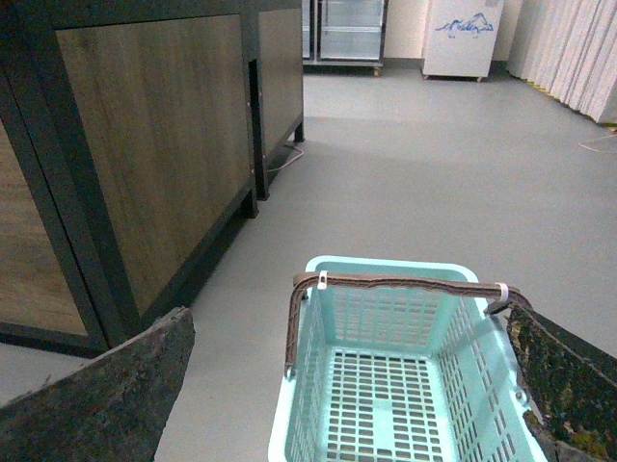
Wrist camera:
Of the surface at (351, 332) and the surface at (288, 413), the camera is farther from the surface at (351, 332).
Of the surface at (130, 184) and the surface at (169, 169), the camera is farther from the surface at (169, 169).
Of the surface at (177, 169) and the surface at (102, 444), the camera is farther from the surface at (177, 169).
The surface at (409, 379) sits 69 cm from the camera.
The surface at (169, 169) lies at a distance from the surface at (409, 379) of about 58 cm.
